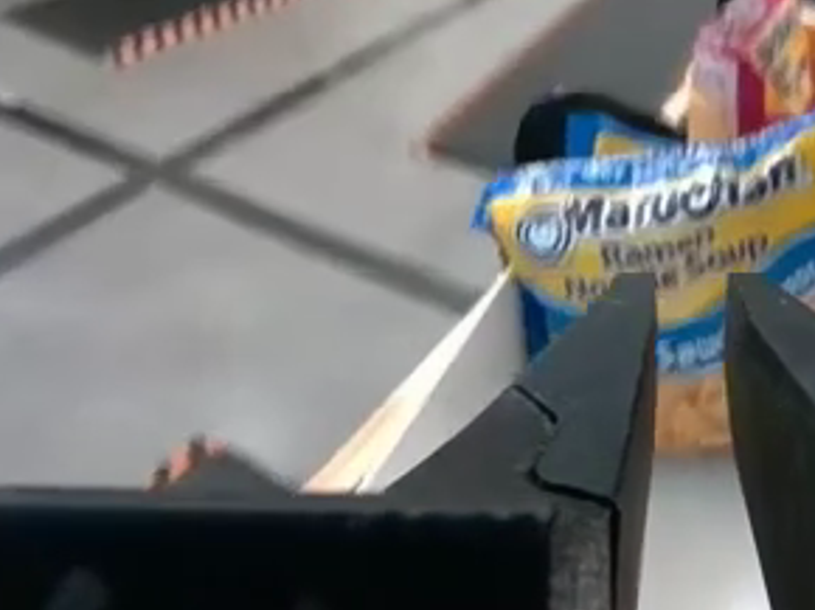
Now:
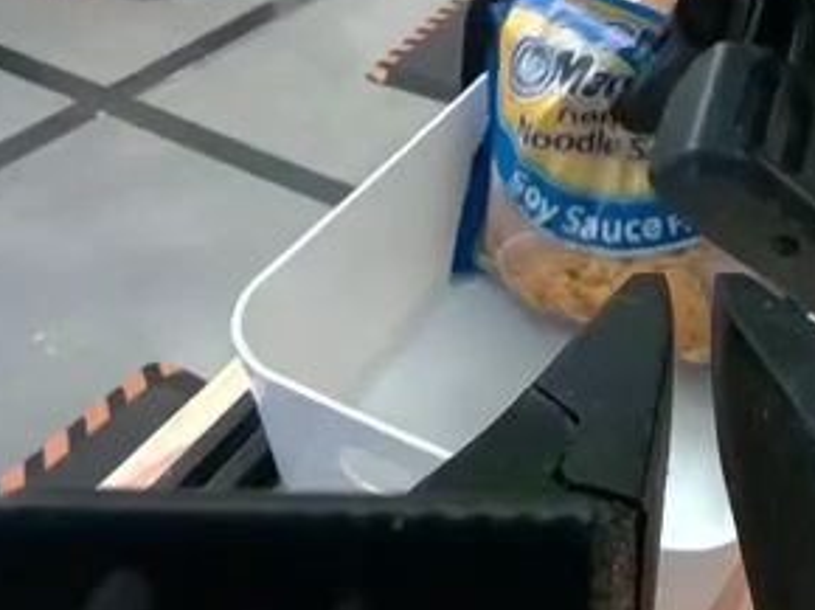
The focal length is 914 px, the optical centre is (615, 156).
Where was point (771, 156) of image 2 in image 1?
moved
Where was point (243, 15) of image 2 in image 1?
[292, 88]
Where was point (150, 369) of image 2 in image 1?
[195, 443]
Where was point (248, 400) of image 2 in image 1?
hidden
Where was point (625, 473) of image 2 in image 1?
on the gripper
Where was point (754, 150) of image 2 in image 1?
moved
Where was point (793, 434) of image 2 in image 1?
on the gripper
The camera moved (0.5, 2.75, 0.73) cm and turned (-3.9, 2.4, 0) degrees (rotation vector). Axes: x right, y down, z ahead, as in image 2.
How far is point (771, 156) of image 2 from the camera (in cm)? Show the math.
In image 1: it moved, so can't triangulate
Depth ≈ 16.5 cm
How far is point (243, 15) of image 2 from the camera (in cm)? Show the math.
In image 1: (292, 88)
Lens distortion: small
Corrected for the turn = (292, 88) rotated by (3.9, -2.4, 0) degrees = (246, 23)
Parallax in y = 23 - 15 = 8 px, too small to triangulate
Depth ≈ 224.2 cm
